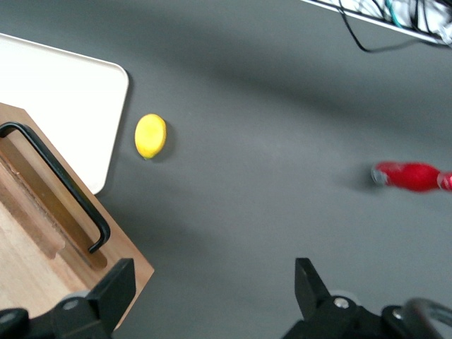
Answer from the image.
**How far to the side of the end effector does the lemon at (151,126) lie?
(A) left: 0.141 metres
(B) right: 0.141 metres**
A

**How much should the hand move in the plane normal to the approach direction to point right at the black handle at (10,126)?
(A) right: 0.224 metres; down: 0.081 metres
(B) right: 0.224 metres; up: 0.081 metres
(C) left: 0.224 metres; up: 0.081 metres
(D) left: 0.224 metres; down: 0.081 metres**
C

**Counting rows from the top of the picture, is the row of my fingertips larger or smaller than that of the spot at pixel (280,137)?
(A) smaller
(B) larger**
B

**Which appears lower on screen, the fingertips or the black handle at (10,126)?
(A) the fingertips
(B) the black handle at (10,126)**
A

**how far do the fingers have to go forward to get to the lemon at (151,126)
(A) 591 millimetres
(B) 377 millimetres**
B

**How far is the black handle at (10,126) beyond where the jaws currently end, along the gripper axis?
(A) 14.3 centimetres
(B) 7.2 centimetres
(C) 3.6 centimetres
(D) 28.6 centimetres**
A

